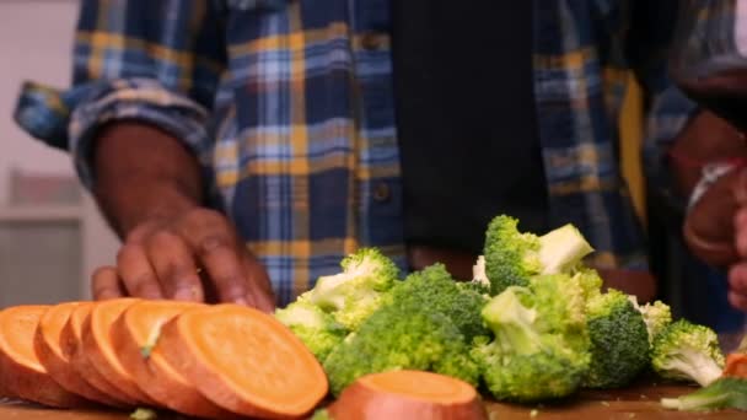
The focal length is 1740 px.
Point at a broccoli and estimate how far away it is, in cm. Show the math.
Position in the image: (401, 346)
Endpoints: (327, 357), (463, 339)
Span in the image = √((463 - 327)² + (357 - 339)²) = 137 px
Real span ≈ 6.4 cm
Depth = focal length · real span / span in the image = 1740 · 6.4 / 137 = 81.3 cm
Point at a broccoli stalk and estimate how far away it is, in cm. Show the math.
Position in the image: (535, 340)
Endpoints: (510, 400), (562, 275)
Span in the image = √((562 - 510)² + (400 - 275)²) = 135 px
Real span ≈ 6.4 cm
Depth = focal length · real span / span in the image = 1740 · 6.4 / 135 = 82.5 cm
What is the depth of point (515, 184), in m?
1.163
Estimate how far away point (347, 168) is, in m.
1.168
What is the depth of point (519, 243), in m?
0.870
